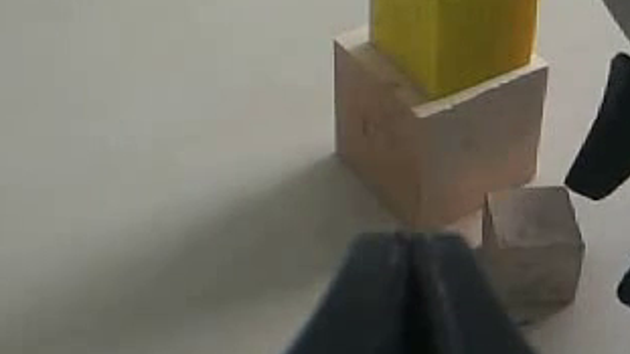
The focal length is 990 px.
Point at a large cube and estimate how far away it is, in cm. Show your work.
Position in the image: (432, 156)
Edges: (337, 122), (538, 147)
Apparent span = √((538 - 337)² + (147 - 122)²) = 203 px
Real span ≈ 10.8 cm
Depth = focal length · real span / apparent span = 990 · 10.8 / 203 = 52.7 cm
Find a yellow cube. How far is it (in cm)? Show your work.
Position in the image: (454, 35)
Edges: (371, 15), (534, 31)
Apparent span = √((534 - 371)² + (31 - 15)²) = 164 px
Real span ≈ 8.1 cm
Depth = focal length · real span / apparent span = 990 · 8.1 / 164 = 48.9 cm
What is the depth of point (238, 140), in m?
0.566
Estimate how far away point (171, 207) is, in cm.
52.3
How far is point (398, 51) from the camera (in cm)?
49.1
